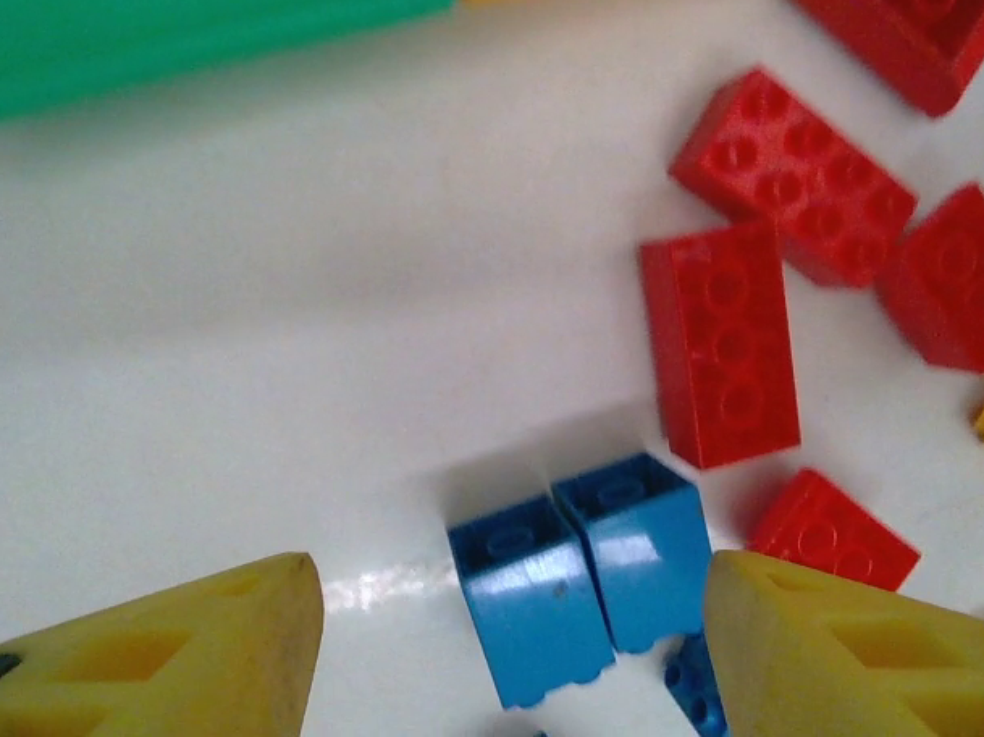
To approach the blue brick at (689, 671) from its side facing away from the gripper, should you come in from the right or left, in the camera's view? Right
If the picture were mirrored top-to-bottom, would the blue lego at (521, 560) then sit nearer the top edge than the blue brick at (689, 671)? No
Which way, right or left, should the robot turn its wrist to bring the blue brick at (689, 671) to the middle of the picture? Right
